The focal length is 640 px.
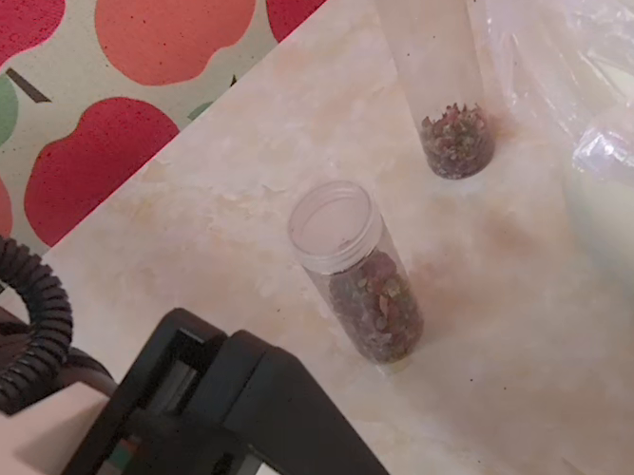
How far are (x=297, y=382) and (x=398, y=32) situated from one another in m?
0.336

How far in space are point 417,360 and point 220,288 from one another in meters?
0.190

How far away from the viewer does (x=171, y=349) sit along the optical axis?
0.152 meters

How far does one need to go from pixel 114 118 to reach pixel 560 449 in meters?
0.553

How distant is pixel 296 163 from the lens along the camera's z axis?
1.959 ft

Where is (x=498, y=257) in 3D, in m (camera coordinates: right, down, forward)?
(0.132, 0.015, 0.453)

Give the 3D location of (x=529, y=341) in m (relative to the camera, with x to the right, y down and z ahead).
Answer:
(0.141, 0.064, 0.406)

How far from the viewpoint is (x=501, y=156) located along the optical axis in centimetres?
50.8

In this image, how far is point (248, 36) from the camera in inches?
30.11

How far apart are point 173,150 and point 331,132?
0.579 feet

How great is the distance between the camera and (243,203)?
59.2 cm

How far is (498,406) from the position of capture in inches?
15.26

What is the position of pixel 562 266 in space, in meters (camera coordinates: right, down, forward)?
(0.169, 0.020, 0.429)

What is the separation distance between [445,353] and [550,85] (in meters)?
0.213

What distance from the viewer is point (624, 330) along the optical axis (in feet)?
1.264

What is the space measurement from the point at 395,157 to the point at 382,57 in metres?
0.128

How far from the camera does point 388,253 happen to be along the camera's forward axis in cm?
38.5

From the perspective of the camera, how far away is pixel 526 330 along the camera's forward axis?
41.1cm
